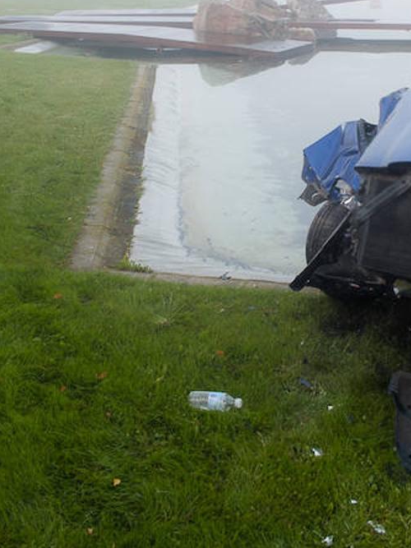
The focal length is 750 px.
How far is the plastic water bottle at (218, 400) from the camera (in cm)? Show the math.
Edge pixels: (187, 400), (242, 402)
Actual size ≈ 24.6 cm
Size in pixels = √((242 - 187)² + (402 - 400)²) = 55 px
Depth = focal length × actual size / size in pixels = 750 × 24.6 / 55 = 335.5 cm
